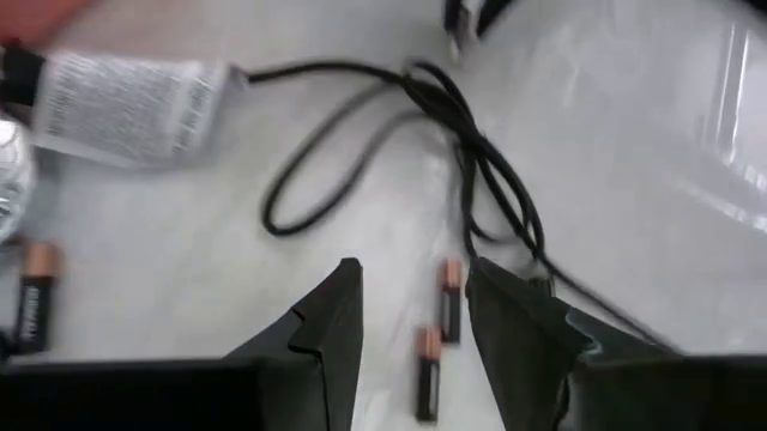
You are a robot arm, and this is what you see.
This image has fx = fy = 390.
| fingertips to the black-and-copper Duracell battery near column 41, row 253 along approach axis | 5 centimeters. |
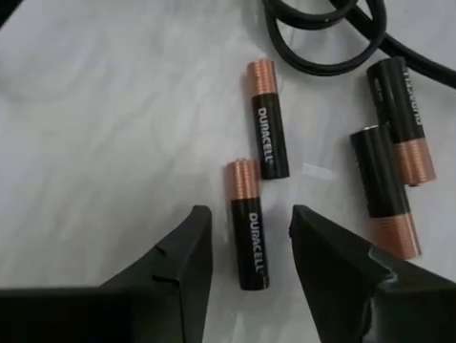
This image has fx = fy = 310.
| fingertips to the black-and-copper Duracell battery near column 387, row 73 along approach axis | 3 centimeters. |
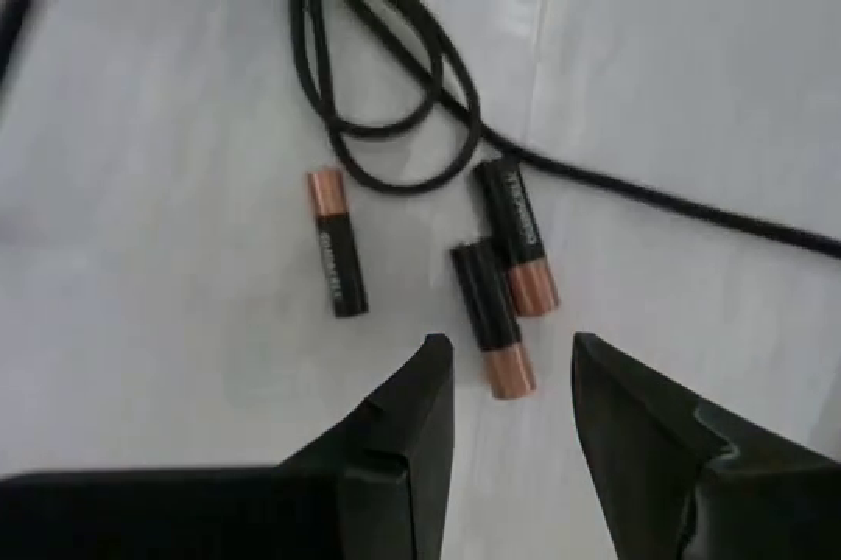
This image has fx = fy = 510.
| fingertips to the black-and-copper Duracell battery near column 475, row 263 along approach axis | 5 centimeters. |
